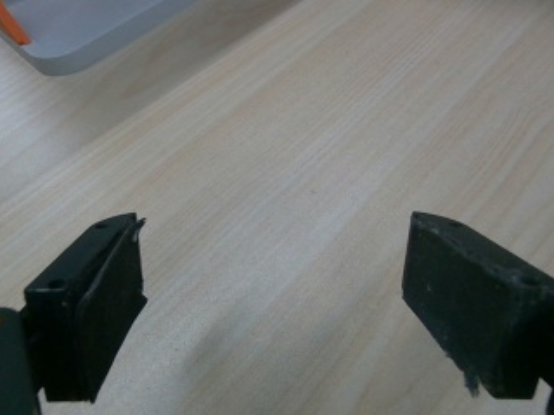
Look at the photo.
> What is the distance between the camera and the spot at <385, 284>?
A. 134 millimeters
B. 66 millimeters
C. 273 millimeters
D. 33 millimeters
A. 134 millimeters
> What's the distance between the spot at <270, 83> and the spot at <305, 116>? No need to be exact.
30 millimeters
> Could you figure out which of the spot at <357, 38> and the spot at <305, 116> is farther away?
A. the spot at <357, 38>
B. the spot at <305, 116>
A. the spot at <357, 38>
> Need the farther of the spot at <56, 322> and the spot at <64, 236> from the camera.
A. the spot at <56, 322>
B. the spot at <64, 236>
B. the spot at <64, 236>
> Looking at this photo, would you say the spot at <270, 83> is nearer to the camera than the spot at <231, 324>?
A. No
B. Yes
A. No
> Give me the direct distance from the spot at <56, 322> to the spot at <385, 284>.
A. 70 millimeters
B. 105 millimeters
B. 105 millimeters
